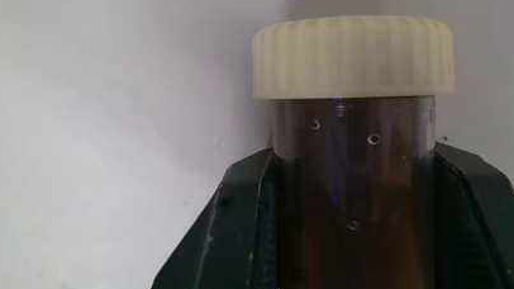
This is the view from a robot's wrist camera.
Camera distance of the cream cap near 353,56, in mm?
around 76 mm
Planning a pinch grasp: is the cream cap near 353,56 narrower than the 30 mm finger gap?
yes
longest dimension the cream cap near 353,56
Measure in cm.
around 3.3 cm
